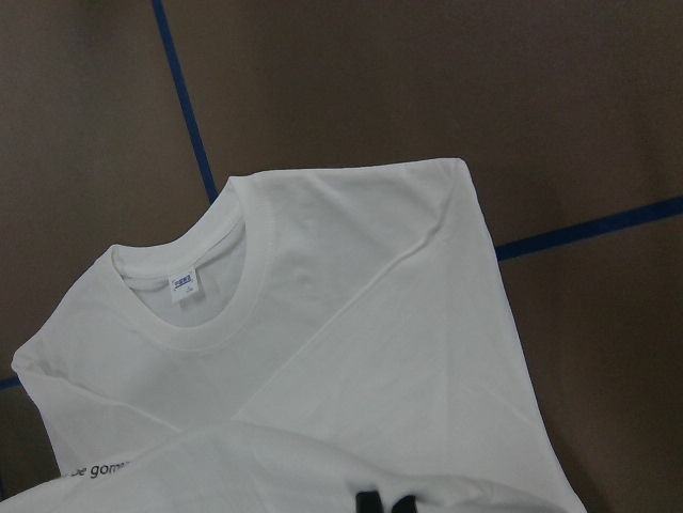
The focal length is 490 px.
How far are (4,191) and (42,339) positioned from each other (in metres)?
0.159

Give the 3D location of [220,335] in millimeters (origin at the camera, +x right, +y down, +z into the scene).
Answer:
(-104, 68, 418)

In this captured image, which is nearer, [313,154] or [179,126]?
[313,154]

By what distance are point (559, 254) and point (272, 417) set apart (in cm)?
25.3

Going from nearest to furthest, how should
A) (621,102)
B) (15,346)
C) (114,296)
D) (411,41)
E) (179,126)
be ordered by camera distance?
1. (621,102)
2. (411,41)
3. (179,126)
4. (114,296)
5. (15,346)

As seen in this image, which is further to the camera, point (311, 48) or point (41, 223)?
point (41, 223)

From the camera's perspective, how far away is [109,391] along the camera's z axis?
18.76 inches

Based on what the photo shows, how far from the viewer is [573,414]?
317 mm

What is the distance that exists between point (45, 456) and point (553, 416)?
20.18 inches

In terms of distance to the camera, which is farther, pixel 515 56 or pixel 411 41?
pixel 411 41

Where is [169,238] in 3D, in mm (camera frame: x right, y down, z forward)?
(-152, -14, 433)

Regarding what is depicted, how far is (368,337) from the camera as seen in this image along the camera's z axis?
36.5 cm

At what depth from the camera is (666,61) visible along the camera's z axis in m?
0.281

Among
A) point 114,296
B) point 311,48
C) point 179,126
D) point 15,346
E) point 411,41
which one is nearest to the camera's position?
point 411,41

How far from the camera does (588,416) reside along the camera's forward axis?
12.36 inches

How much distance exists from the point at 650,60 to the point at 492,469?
0.275m

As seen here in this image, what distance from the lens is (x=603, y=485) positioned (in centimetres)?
31.4

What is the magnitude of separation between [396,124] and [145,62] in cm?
23.6

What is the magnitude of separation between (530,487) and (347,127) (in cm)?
27.8

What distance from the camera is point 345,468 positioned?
19.7 centimetres

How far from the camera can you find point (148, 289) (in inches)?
17.52

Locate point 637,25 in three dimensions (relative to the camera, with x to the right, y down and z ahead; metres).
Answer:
(0.171, -0.133, 0.285)

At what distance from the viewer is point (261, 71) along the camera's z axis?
0.383 metres
